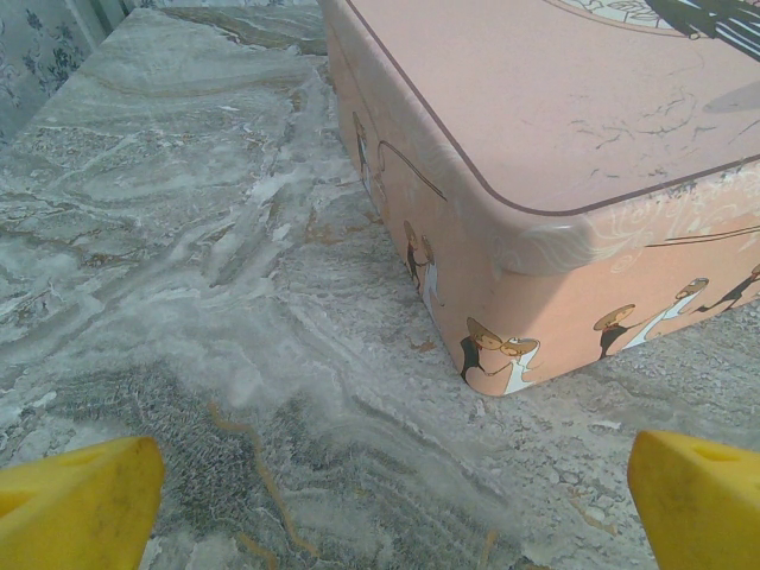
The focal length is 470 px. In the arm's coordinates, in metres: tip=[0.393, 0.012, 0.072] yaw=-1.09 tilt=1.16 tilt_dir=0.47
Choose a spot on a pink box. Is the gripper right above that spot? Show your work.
Pink box: pixel (570, 178)
Going straight down, the gripper lands at: (385, 523)
Gap right in the image ≈ 0.038 m
Gap up in the image ≈ 0.045 m
Image right, in the arm's axes = (cos(yaw), sin(yaw)) = (cos(-1.09), sin(-1.09)) = (0.462, -0.887)
Image up, in the arm's axes = (-sin(yaw), cos(yaw)) = (0.887, 0.462)
Move = gap right * image right + gap up * image up = 0.038 * (0.462, -0.887) + 0.045 * (0.887, 0.462) = (0.057, -0.013) m
Target = tip + move = (0.393, 0.012) + (0.057, -0.013) = (0.450, -0.001) m
Length of the move = sqrt(0.057^2 + (-0.013)^2) = 0.058 m
Lined up (within 0.02 m)? 0.058 >= 0.02, so no
